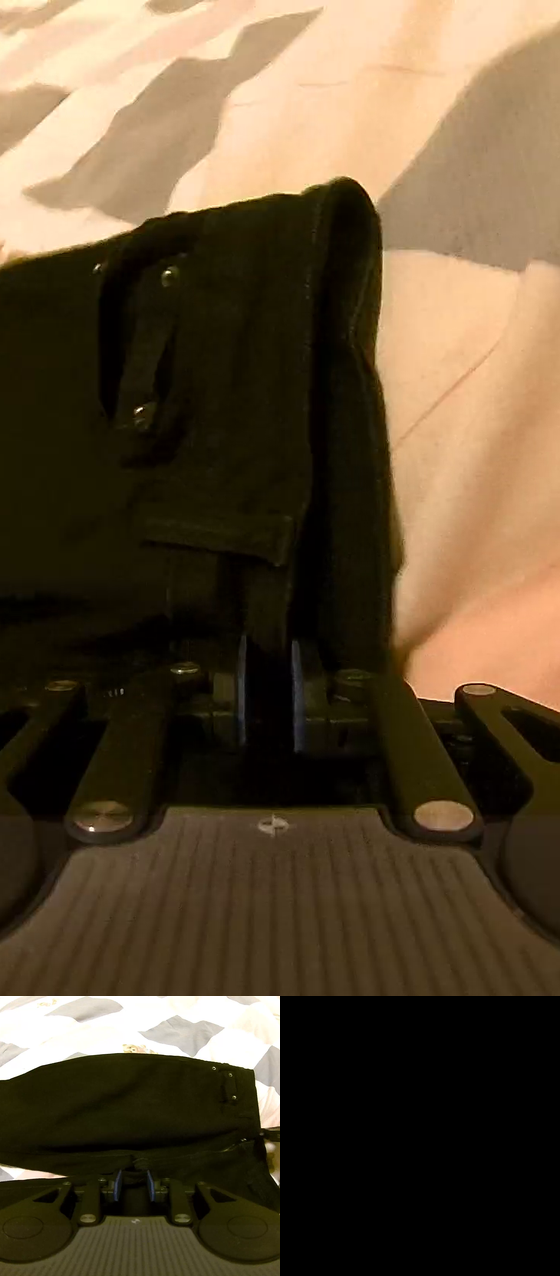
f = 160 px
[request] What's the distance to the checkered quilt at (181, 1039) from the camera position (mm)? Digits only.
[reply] 318
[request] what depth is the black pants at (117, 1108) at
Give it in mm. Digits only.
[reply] 221
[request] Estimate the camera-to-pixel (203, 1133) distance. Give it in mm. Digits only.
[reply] 239
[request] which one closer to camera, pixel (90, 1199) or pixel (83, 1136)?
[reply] pixel (90, 1199)
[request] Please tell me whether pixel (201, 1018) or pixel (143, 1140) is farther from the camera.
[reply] pixel (201, 1018)
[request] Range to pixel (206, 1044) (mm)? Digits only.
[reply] 311
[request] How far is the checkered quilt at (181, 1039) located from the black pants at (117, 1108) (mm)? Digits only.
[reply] 247
